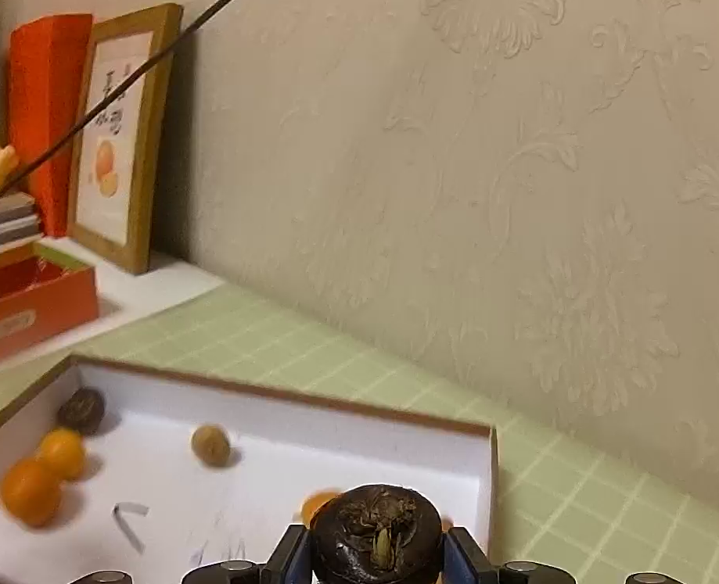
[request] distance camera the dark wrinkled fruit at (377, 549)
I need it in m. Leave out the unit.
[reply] 0.123
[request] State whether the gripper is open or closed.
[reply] The gripper is closed around a dark, round item.
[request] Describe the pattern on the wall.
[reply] The wall has a raised floral pattern with leafy scrolls.
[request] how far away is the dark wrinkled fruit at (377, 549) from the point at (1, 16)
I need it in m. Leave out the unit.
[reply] 1.599
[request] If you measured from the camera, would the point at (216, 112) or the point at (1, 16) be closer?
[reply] point at (216, 112)
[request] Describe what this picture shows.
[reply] A gripper holds a dark, round, plant-like item over a shallow white-lined box containing orange fruits and a few brown roundish items, on a green checked surface beside a patterned wall.
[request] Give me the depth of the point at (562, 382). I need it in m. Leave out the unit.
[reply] 0.452
